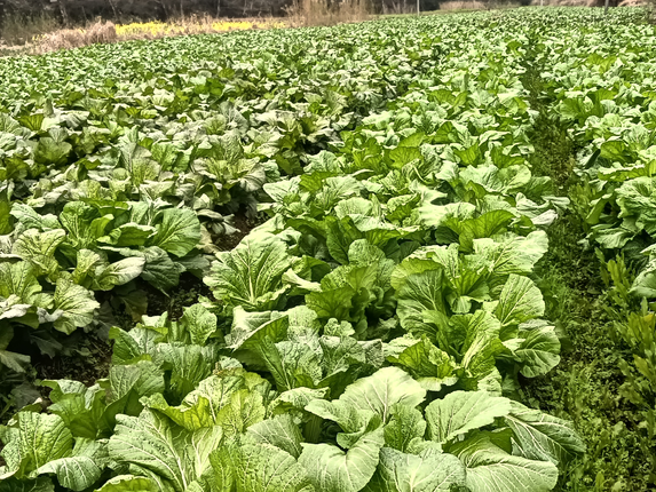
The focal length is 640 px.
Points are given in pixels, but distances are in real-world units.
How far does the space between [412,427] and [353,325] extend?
100cm

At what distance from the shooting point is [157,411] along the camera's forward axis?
6.35ft

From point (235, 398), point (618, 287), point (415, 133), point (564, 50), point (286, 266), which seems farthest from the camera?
point (564, 50)

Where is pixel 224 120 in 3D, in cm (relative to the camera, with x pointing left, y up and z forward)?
(106, 133, 694)

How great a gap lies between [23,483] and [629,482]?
219 centimetres

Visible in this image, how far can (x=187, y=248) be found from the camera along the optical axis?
418 cm

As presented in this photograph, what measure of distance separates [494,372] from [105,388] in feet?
4.34

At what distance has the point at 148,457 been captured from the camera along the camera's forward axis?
1838mm

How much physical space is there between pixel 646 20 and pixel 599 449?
88.1 feet

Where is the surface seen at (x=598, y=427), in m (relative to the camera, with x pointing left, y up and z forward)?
(-1.24, -0.83, 2.79)

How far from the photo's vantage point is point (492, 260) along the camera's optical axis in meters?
2.91

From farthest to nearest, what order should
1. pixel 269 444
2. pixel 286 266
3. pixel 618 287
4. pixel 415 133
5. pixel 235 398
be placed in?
1. pixel 415 133
2. pixel 618 287
3. pixel 286 266
4. pixel 235 398
5. pixel 269 444

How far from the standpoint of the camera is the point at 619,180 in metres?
4.12

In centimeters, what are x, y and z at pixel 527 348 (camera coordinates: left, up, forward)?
(-84, -43, 258)

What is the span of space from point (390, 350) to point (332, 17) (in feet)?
123

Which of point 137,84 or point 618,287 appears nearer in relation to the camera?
point 618,287

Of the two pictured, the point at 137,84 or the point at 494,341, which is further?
the point at 137,84

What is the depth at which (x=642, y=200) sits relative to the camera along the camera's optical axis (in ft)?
11.8

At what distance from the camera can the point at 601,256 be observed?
4.11 m

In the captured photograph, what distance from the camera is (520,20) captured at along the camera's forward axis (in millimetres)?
28284

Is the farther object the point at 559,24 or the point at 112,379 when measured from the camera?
the point at 559,24

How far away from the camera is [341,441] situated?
5.88 ft

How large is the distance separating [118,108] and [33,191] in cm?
275
